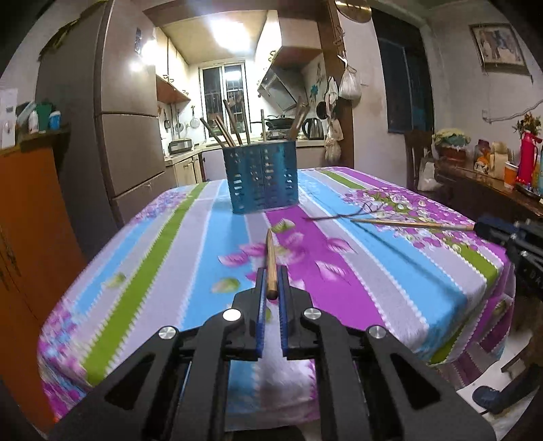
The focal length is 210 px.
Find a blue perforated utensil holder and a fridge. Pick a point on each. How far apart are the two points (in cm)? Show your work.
Blue perforated utensil holder: at (261, 172), depth ≈ 39.9 cm
Fridge: at (131, 164), depth ≈ 74.7 cm
Difference in the image plane ≈ 63.0 cm
Depth difference = 74.7 - 39.9 = 34.8 cm
Straight-line distance = √(difference in the image plane² + depth difference²) = √(63.0² + 34.8²) = 72.0 cm
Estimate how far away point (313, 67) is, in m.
1.602
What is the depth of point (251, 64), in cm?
273.8
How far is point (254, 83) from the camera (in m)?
2.918
